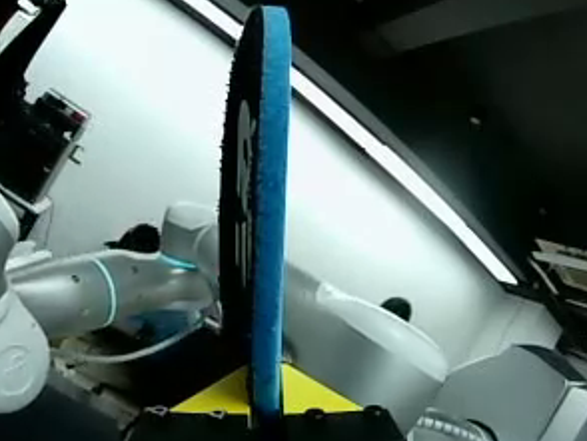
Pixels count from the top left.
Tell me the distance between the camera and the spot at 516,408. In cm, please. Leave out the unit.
43
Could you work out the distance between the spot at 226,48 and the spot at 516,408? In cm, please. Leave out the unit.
318
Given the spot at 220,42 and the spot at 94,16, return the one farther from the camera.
spot at 220,42
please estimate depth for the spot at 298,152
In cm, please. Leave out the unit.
343
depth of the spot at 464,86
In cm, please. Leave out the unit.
314
